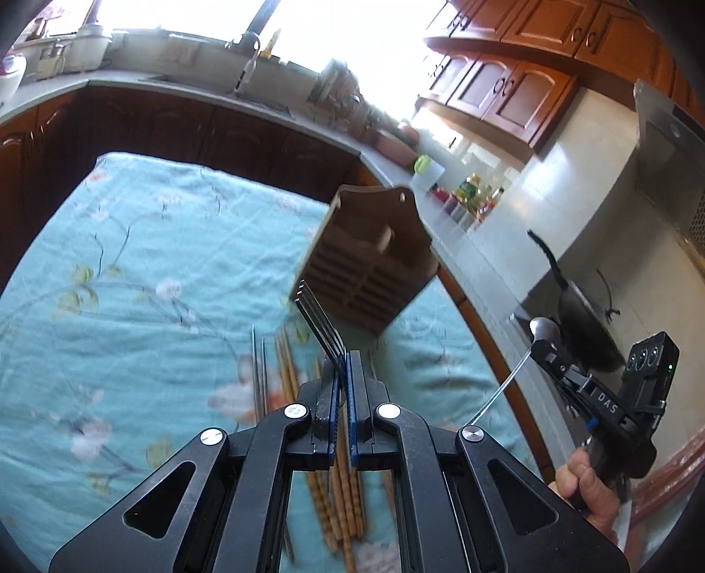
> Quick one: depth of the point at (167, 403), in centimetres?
It's about 18.0 centimetres away.
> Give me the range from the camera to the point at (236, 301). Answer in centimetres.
29.9 centimetres.
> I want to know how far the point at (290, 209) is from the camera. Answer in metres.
It's roughly 0.510 metres from the lens.
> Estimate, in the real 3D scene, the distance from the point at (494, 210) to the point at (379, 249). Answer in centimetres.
I'd say 84.2 centimetres.
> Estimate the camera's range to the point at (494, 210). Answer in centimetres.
That's 88.7 centimetres.
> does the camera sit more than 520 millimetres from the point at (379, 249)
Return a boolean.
false
